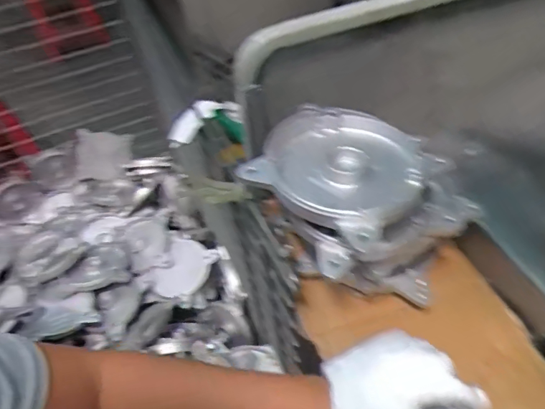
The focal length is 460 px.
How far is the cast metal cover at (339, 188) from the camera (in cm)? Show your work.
Edge pixels: (277, 125), (419, 207)
Real span: about 15.8 cm
Span in pixels = sqrt((419 - 277)^2 + (207 - 125)^2) = 164 px
Depth = focal length * real span / span in pixels = 460 * 15.8 / 164 = 44.3 cm
